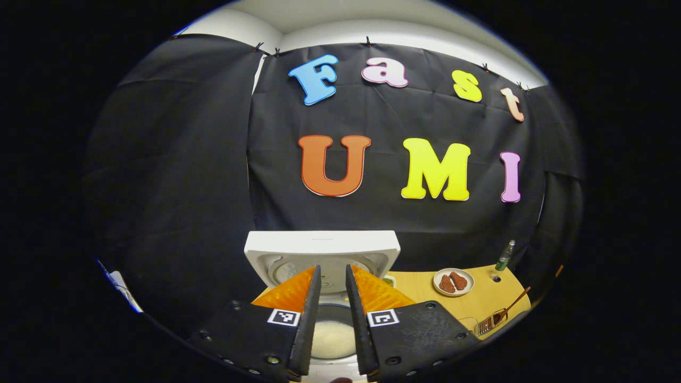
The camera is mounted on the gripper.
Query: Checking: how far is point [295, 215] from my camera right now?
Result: 73.6 centimetres
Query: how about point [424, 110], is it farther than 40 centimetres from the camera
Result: Yes
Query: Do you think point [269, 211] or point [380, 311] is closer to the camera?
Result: Point [380, 311]
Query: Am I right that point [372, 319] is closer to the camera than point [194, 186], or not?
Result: Yes
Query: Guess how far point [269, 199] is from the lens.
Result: 74.7 centimetres
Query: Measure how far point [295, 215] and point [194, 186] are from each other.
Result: 46.4 centimetres
